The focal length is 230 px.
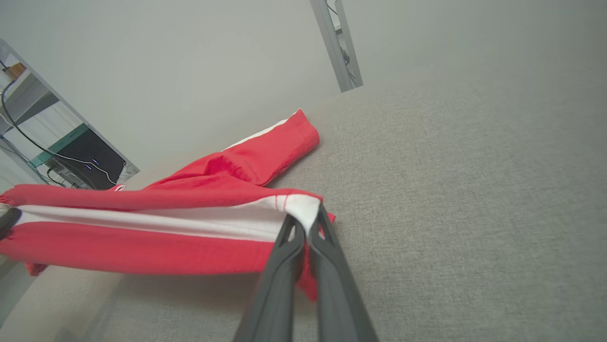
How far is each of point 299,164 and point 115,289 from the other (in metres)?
0.272

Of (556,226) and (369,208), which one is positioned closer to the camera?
(556,226)

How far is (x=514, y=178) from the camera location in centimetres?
16.6

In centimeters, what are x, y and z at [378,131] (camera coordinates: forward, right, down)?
(27.0, 8.6, -6.7)

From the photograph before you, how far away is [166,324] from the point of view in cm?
21.5

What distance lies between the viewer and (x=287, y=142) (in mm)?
299

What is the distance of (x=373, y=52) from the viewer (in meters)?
0.634

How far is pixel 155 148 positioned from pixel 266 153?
89.8cm

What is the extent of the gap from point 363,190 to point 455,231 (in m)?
0.080

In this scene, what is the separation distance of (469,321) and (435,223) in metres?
0.064

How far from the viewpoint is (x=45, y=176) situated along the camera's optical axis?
149.4cm

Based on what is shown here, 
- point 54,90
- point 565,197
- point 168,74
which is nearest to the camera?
point 565,197

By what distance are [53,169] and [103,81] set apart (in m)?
1.241

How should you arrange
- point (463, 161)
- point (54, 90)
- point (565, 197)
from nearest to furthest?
point (565, 197) → point (463, 161) → point (54, 90)

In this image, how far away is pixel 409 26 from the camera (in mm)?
578

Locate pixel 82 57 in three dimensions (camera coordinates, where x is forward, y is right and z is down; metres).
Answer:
(0.736, -0.724, -0.434)

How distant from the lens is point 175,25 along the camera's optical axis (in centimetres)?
64.5

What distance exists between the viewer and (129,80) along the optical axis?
77.7 cm

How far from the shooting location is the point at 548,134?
17.9 cm

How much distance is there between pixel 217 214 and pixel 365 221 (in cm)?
12.0

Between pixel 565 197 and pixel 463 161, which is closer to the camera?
pixel 565 197

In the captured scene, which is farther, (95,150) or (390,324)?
(95,150)

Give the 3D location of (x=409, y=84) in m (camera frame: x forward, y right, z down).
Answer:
(0.332, 0.151, -0.150)
